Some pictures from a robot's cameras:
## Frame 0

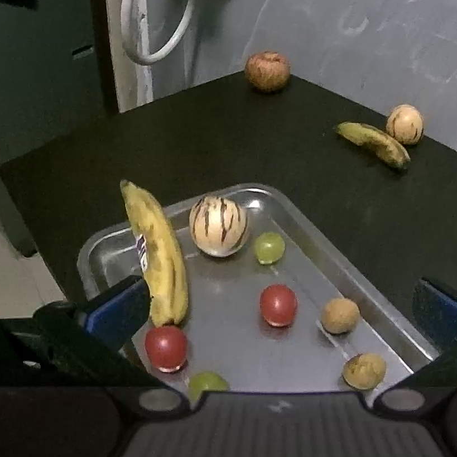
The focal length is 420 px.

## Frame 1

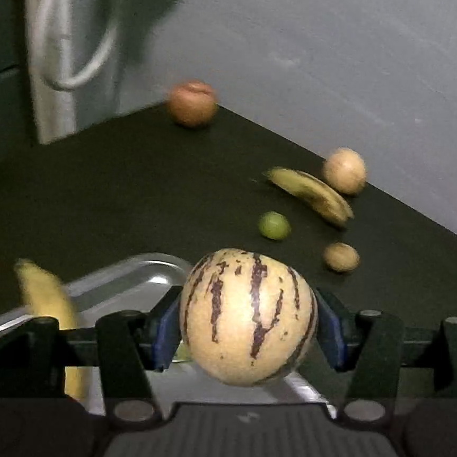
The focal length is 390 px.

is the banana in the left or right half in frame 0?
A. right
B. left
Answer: A
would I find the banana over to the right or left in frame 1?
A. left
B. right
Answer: B
